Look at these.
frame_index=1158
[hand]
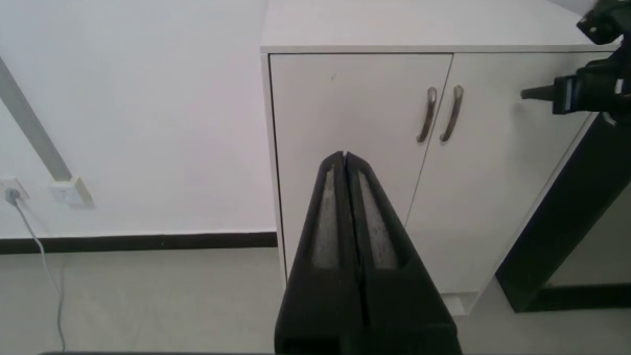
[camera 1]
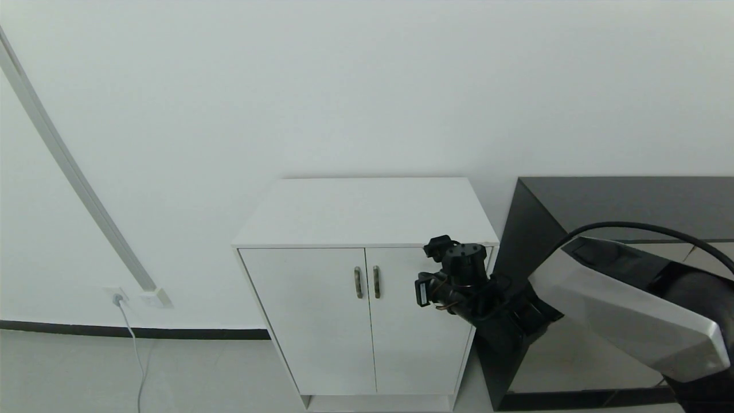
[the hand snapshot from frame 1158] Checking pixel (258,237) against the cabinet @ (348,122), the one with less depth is the cabinet @ (348,122).
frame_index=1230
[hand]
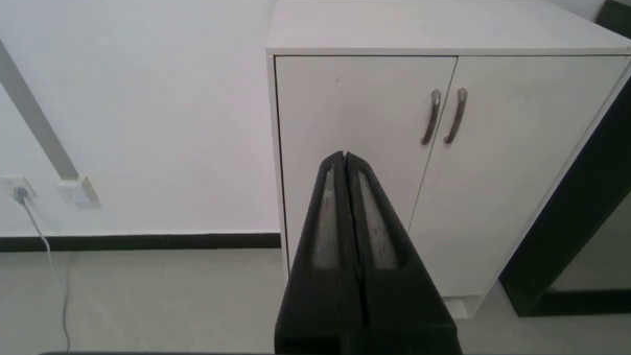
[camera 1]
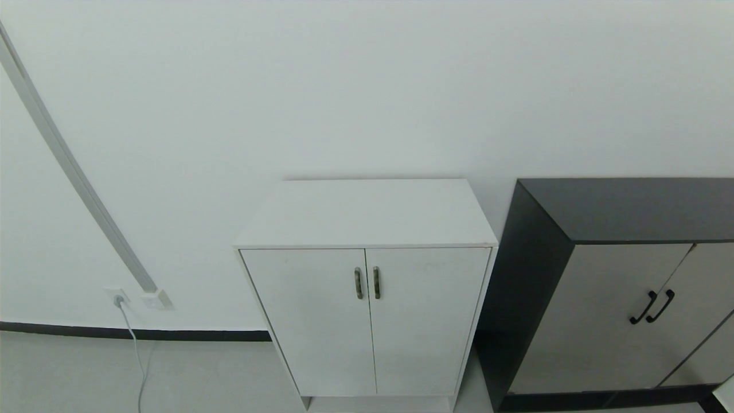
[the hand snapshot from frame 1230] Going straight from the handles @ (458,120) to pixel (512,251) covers 42.4 centimetres.
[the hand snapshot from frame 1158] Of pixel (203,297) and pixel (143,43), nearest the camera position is pixel (143,43).
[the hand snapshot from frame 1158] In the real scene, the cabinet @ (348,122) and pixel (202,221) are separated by 73.6 centimetres, point to point.
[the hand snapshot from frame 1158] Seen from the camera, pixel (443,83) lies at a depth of 50.5 centimetres.
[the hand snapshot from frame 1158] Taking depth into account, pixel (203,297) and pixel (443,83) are 92.2 centimetres apart.
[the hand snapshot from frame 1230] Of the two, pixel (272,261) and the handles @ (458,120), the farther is pixel (272,261).
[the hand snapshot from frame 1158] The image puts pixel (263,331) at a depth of 99.1 centimetres.
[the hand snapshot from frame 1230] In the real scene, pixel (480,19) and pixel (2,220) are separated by 140.6 centimetres, point to point.
